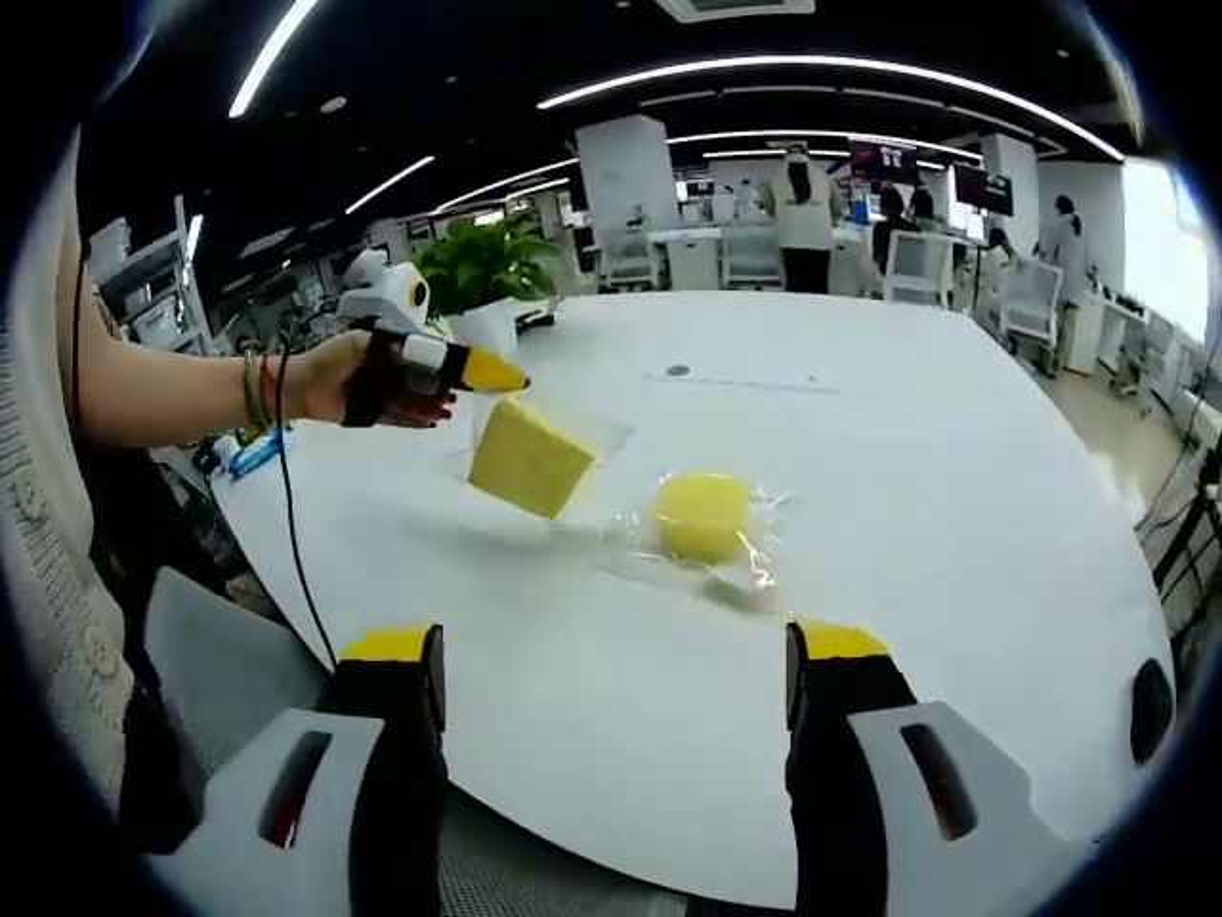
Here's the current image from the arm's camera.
With only the camera's flash as light, would the yellow silicone block at (527, 463) receive less flash light than the potted plant? -> no
Suppose a sound pulse were emitted from the camera. Which would it hit sooner, the yellow silicone block at (527, 463) or the potted plant? -> the yellow silicone block
